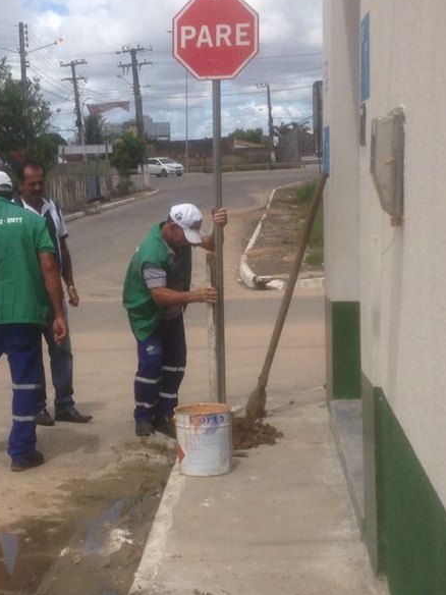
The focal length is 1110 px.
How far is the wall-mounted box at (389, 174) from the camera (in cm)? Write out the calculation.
Edges: (395, 107), (394, 226)
True size ≈ 38.5 cm
Size in pixels = √((395 − 394)² + (226 − 107)²) = 119 px
Distance = focal length × true size / size in pixels = 1110 × 38.5 / 119 = 359.1 cm
